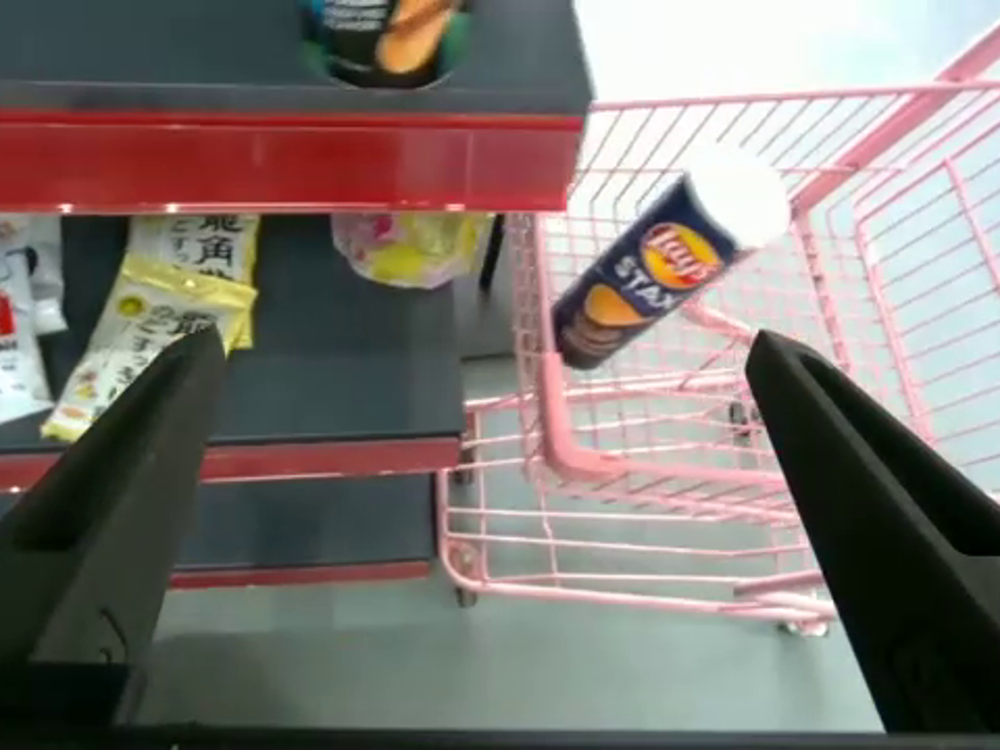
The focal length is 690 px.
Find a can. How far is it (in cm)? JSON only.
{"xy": [380, 34], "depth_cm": 22.7}
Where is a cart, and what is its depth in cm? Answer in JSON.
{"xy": [930, 271], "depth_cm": 137.9}
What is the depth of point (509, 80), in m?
0.256
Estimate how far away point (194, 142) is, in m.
0.254
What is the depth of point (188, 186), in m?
0.266
